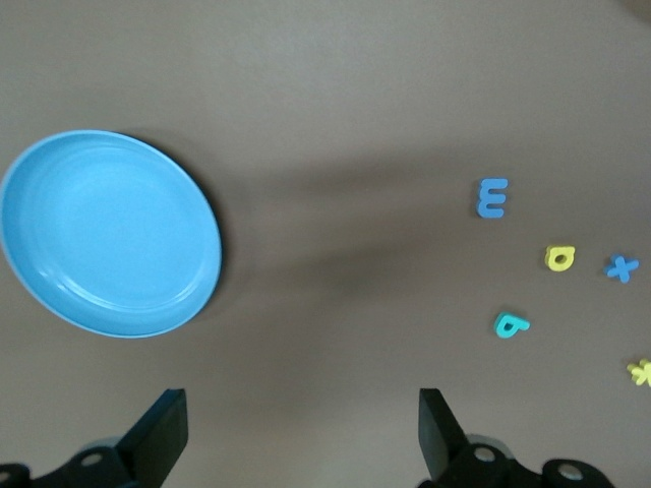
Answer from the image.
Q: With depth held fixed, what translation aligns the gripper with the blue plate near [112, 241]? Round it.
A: Getting the TCP in line with the blue plate takes 20 cm left and 5 cm up.
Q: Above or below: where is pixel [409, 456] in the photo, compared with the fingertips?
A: In the photo, pixel [409, 456] is below the fingertips.
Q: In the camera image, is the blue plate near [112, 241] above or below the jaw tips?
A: In the camera image, the blue plate near [112, 241] is above the jaw tips.
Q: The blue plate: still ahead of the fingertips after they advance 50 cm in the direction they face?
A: No.
